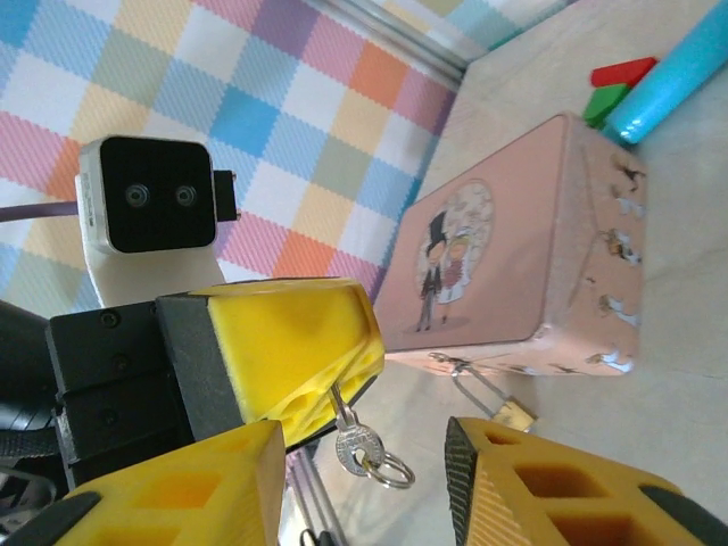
Q1. In the direction the gripper is pointing, how far off is the key at pixel [357, 440], in millimeters? Reply in plain English.
A1. Approx. 20 millimeters.

Q2. In the direction the gripper is pointing, how far off is the blue cylinder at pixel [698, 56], in millimeters? Reply in plain English.
A2. Approx. 273 millimeters.

Q3. If the gripper were to line up with the blue cylinder, would it shift left or right? Reply in plain English.
A3. Right, that's it.

Q4. left/right distance from the fingertips to the key at pixel [357, 440]
Use millimeters. Reply in plain English.
A4. Probably 2 millimeters left.

